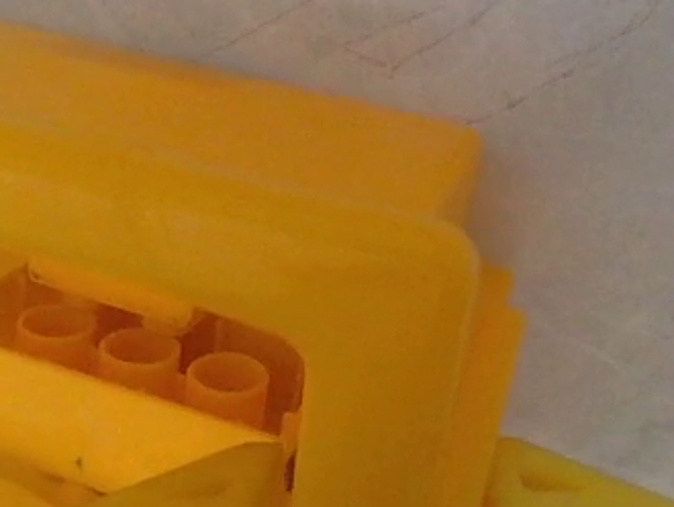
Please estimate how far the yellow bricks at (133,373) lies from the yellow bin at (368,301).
66 millimetres.
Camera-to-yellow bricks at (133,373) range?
124 millimetres.
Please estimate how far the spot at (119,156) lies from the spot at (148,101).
34 millimetres.
